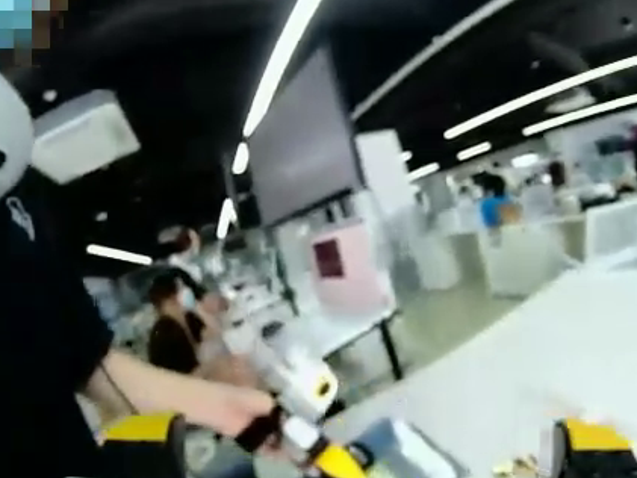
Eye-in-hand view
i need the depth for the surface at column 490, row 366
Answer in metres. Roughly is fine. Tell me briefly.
Around 0.6 m.
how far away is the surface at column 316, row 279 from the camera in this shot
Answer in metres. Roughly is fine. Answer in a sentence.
It's roughly 1.0 m from the lens.
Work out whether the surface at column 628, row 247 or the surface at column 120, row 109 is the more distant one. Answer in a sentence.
That would be the surface at column 120, row 109.
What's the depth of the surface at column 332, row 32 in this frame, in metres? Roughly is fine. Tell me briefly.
About 2.5 m.
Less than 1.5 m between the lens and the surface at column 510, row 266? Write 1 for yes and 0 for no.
0
